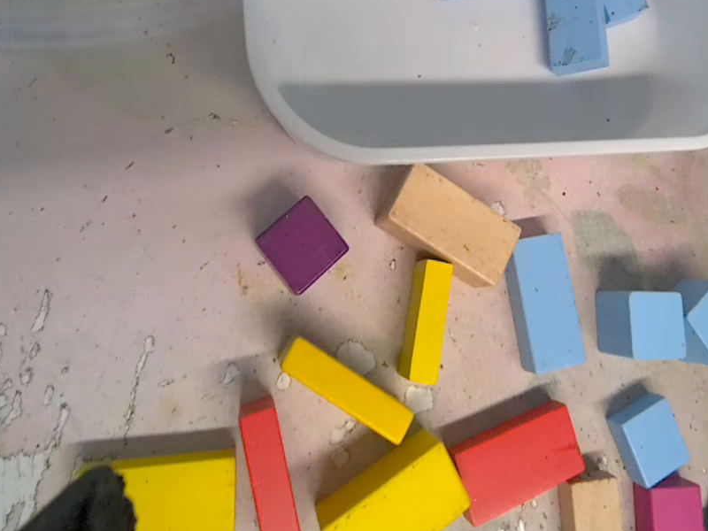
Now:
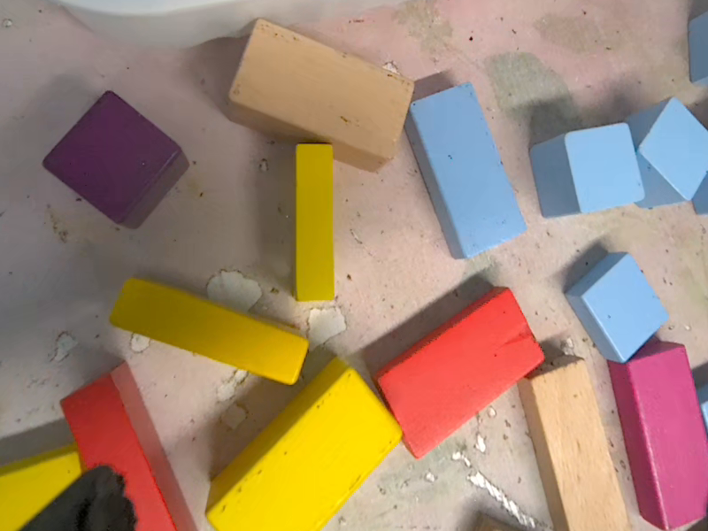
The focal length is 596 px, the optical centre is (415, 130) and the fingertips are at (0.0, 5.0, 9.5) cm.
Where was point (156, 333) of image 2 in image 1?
[309, 382]
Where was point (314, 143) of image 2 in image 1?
[440, 261]
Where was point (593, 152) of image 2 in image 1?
[649, 311]
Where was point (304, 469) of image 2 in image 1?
[396, 513]
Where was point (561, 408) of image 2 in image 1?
[592, 514]
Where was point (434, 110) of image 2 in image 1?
[529, 249]
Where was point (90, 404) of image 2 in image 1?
[257, 425]
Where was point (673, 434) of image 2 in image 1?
out of view
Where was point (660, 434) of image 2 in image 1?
out of view
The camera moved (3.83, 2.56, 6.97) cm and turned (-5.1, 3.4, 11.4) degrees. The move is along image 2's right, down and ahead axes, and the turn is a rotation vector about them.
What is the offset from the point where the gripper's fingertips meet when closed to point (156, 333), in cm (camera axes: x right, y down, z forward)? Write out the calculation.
Same point in image 1: (309, 382)
Lens distortion: small
Corrected for the turn = (309, 382) rotated by (5.1, -3.4, -11.4) degrees = (322, 343)
Disparity in x = 322 − 156 = 166 px
Pixels from centre = 322 − 415 = -93 px
Depth = (focal length × move right − pixels from centre × move ahead) / disparity = (596 × 3.83 − (-93) × 6.97) / 166 = (2282.68 − (-648.21)) / 166 = 2930.89 / 166 = 17.7 cm
Right of the camera ≈ -7.7 cm
Down from the camera ≈ 5.6 cm
From the fingertips = (right, down, depth) − fingertips = (-7.7, 5.6, 17.7) − (0.0, 5.0, 9.5) = (-7.7, 0.6, 8.2) cm
Between the fingers? no
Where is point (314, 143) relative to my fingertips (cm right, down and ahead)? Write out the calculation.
Same point in image 1: (440, 261)
Lens distortion: small
Corrected for the turn = (440, 261) rotated by (5.1, -3.4, -11.4) degrees = (424, 203)
Disparity in x = 424 − 314 = 110 px
Pixels from centre = 424 − 415 = 9 px
Depth = (focal length × move right − pixels from centre × move ahead) / disparity = (596 × 3.83 − 9 × 6.97) / 110 = (2282.68 − 62.73) / 110 = 2219.95 / 110 = 20.2 cm
Right of the camera = (x − centre x) × depth / focal length = (314 − 415) × 20.2 / 596 = -3.4 cm
Down from the camera = (y − centre y) × depth / focal length = (143 − 130) × 20.2 / 596 = 0.4 cm
From the fingertips = (right, down, depth) − fingertips = (-3.4, 0.4, 20.2) − (0.0, 5.0, 9.5) = (-3.4, -4.6, 10.7) cm
Between the fingers? no
